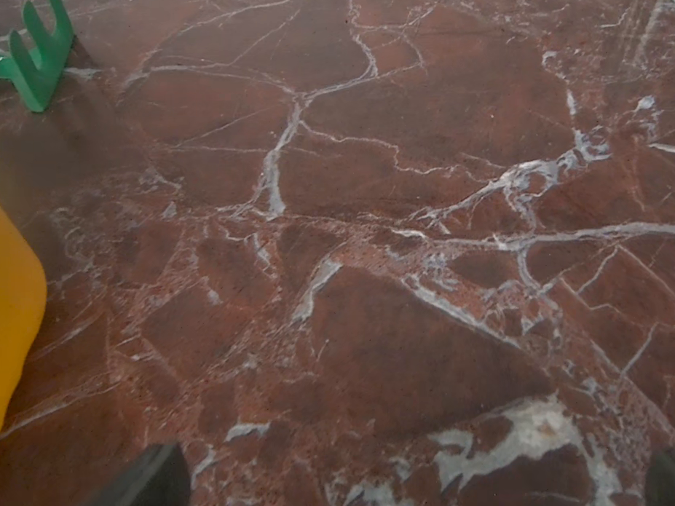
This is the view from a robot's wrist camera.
what is distance of the surface at 193,328 to the camera
(in cm) A rough figure will do.
Answer: 21 cm
Tell me whether the surface at 435,100 is closer to the camera than the surface at 652,319.
Answer: no
what is distance of the surface at 470,279 to the camera
(in cm) A rough figure will do.
Answer: 21 cm
Quick one: depth of the surface at 673,202? (in cm) A rough figure will do.
Answer: 21 cm
Which is more close to camera, the surface at 410,46 or the surface at 332,374?
Answer: the surface at 332,374
If you measured straight from the surface at 470,279 to the surface at 673,202 with a ruler, what would you get? (in cm) A rough figure will do.
Answer: 11 cm
